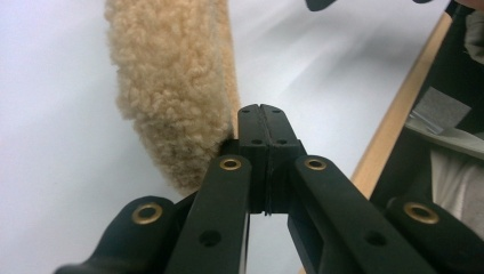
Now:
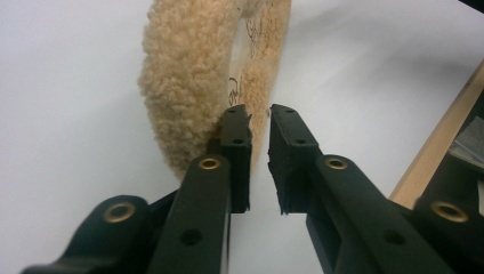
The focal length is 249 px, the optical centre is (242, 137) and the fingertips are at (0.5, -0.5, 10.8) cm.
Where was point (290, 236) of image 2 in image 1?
[270, 237]
